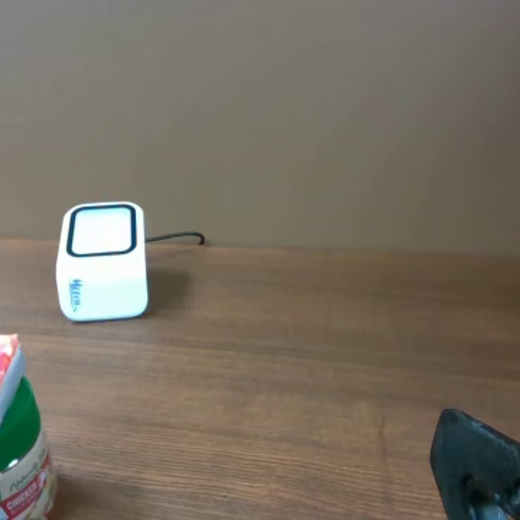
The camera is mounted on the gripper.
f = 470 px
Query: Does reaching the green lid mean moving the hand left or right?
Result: Left, judging by the image.
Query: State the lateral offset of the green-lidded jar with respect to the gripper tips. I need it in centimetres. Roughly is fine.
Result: I'd say 10 centimeters to the left.
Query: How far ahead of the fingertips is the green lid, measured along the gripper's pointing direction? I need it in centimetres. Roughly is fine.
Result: Approximately 11 centimeters.
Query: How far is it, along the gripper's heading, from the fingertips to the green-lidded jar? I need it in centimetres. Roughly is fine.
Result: 10 centimeters.
